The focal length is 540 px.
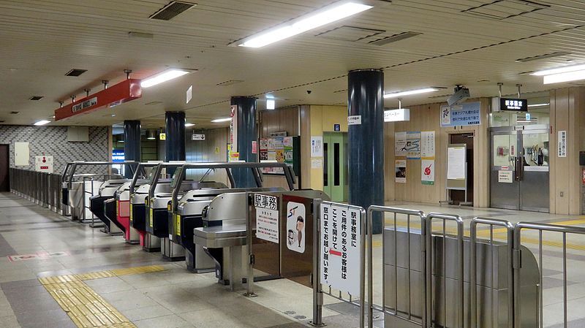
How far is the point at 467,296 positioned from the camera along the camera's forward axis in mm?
3420

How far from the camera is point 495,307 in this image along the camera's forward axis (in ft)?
10.7

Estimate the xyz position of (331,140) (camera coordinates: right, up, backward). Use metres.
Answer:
(1.16, 0.69, -16.08)

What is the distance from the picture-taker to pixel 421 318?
376cm

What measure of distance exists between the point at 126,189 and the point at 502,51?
20.4ft

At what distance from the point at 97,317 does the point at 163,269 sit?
6.75 feet

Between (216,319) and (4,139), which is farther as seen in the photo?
(4,139)

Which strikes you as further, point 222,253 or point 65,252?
point 65,252

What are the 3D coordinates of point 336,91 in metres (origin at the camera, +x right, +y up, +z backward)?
(1.03, 1.69, -12.70)

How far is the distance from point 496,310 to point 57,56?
283 inches

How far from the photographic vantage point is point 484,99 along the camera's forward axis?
13.8 metres

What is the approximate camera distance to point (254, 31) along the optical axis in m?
6.56

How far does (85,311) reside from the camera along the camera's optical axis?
5.12 m

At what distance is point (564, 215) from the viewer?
1209cm

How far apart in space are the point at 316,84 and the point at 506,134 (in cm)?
536

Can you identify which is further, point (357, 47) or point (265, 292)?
point (357, 47)

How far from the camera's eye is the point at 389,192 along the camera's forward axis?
16.8 m

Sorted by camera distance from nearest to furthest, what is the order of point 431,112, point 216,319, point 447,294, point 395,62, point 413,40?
point 447,294 < point 216,319 < point 413,40 < point 395,62 < point 431,112

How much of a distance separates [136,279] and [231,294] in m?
1.43

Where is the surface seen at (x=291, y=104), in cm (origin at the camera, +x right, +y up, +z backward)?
(-3, 170, -1547)

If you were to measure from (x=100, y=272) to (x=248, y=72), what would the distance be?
4.55 m

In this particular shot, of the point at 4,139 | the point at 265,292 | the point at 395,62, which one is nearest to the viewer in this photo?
the point at 265,292

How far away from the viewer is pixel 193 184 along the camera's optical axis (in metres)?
7.99
